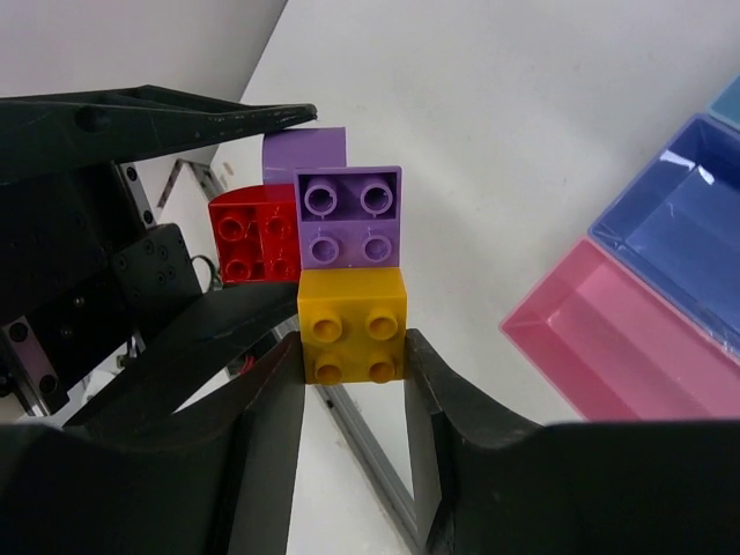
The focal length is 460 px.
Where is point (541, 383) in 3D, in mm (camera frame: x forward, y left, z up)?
(328, -122, -74)

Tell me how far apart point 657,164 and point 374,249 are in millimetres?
169

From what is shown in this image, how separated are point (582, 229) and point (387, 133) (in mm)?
204

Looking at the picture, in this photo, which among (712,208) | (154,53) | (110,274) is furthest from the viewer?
(154,53)

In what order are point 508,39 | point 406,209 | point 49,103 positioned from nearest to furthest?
1. point 49,103
2. point 508,39
3. point 406,209

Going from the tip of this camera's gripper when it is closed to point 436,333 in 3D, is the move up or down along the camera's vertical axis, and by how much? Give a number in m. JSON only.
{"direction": "down", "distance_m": 0.025}

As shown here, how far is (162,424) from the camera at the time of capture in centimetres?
7.7

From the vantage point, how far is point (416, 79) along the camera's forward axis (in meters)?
0.41

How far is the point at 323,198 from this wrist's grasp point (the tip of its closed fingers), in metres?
0.05

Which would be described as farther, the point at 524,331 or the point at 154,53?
the point at 154,53

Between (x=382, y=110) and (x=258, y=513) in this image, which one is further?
(x=382, y=110)

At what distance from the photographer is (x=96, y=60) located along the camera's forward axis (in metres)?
0.55

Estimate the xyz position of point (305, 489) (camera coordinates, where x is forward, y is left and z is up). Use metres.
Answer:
(0.490, 0.072, -0.225)

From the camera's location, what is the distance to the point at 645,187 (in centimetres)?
24.1

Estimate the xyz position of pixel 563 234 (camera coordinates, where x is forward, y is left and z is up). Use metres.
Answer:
(0.321, -0.135, 0.033)

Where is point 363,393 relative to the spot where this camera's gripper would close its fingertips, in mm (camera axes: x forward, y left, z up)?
(291, 3, -89)

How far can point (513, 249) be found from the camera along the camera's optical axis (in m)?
0.34

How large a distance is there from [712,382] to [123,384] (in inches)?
11.88

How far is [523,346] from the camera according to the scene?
268 millimetres

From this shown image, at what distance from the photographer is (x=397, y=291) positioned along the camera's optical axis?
0.14 m

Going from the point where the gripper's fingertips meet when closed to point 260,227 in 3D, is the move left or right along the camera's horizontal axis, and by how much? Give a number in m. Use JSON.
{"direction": "left", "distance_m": 0.034}

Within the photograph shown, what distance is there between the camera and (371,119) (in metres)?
0.45

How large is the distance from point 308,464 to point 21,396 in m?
0.38

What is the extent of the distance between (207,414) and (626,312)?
28.3cm

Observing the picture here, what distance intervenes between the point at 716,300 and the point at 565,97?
166 mm

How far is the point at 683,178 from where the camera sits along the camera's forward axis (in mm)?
269

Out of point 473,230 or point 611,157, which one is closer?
point 611,157
